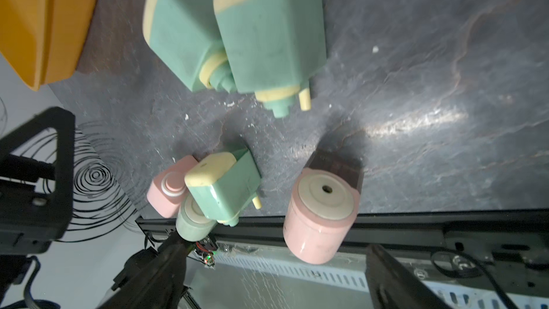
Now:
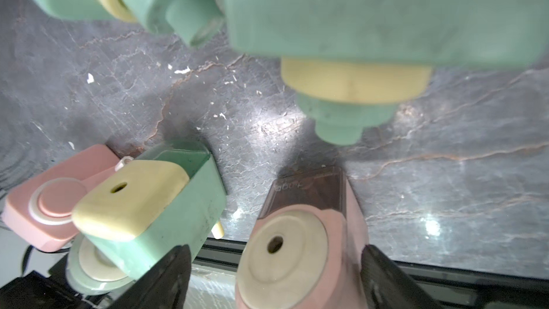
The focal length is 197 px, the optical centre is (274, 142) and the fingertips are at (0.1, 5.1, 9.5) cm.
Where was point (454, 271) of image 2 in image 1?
[418, 214]
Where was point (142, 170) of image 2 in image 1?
[213, 157]
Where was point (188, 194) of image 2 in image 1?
[236, 169]
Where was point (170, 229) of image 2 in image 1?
[227, 185]
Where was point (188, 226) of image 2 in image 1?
[236, 187]
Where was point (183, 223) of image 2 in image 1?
[234, 184]
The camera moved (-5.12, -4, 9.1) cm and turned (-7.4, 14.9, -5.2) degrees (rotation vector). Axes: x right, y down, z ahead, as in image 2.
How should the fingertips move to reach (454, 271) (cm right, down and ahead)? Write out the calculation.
Same point in image 1: (418, 214)
Lens distortion: small
With the camera's turn undone = (418, 214) rotated by (7.4, -14.9, 5.2) degrees = (343, 187)
Parallax in x = 343 - 454 = -111 px
Pixels from centre = 343 - 274 = 69 px
Depth = (focal length × move right - pixels from centre × move ahead) / parallax = (197 × (-5.12) - 69 × 9.1) / (-111) = (-1008.64 - 627.9) / (-111) = -1636.54 / (-111) = 14.7 cm
Right of the camera ≈ 13.5 cm
Down from the camera ≈ 8.9 cm
Offset = (right, down, depth) - fingertips = (13.5, 8.9, 14.7) - (0.1, 5.1, 9.5) = (13.4, 3.8, 5.2) cm
Between the fingers? no
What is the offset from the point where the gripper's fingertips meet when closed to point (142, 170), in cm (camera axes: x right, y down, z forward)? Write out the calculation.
Same point in image 1: (213, 157)
Lens distortion: small
With the camera's turn undone = (213, 157) rotated by (7.4, -14.9, 5.2) degrees = (150, 123)
Parallax in y = 123 - 170 = -47 px
Pixels from centre = 123 - 142 = -19 px
Depth = (focal length × move down - pixels from centre × move ahead) / parallax = (197 × (-4) - (-19) × 9.1) / (-47) = (-788 - (-172.9)) / (-47) = -615.1 / (-47) = 13.1 cm
Right of the camera ≈ -8.8 cm
Down from the camera ≈ 1.7 cm
Offset = (right, down, depth) - fingertips = (-8.8, 1.7, 13.1) - (0.1, 5.1, 9.5) = (-8.9, -3.4, 3.6) cm
Between the fingers? no
